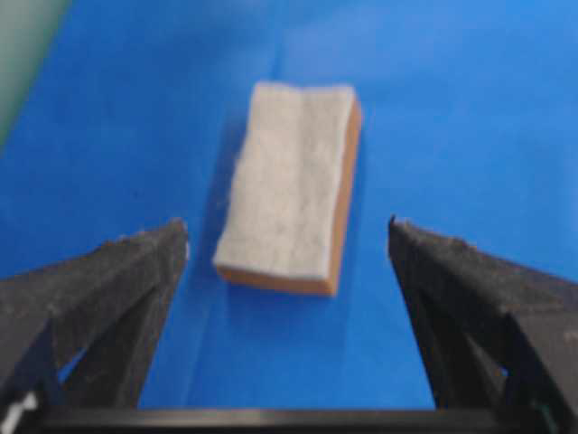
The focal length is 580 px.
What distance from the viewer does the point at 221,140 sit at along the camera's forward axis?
32.3 cm

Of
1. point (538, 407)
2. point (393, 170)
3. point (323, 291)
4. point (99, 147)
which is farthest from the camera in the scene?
point (99, 147)

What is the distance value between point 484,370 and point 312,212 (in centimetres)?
14.5

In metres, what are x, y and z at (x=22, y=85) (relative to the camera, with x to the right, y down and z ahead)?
(-0.169, -0.084, 0.377)

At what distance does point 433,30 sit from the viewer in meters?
0.33

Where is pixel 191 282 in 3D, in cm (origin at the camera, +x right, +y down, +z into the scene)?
(-4.3, 3.5, 28.8)

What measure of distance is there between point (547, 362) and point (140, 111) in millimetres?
295

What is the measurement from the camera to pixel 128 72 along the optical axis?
14.06 inches

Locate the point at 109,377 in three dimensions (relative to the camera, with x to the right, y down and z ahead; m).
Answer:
(-0.037, 0.036, 0.127)

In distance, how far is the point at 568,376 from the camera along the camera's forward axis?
0.09 metres

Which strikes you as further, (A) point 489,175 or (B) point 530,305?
(A) point 489,175

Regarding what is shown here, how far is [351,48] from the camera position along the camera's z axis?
337 mm

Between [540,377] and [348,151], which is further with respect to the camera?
[348,151]

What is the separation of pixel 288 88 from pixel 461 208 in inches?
4.29

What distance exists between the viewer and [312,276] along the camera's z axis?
9.88 inches

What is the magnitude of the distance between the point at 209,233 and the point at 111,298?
0.603 ft

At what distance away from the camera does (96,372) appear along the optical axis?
5.05 inches

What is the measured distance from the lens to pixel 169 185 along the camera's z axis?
12.41 inches

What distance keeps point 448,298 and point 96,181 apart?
0.25m

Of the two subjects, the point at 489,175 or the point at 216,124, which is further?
the point at 216,124

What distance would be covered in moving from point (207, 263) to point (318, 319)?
6.4 centimetres

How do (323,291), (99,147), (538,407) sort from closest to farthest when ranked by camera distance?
(538,407) < (323,291) < (99,147)

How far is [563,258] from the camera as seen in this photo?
0.853 feet
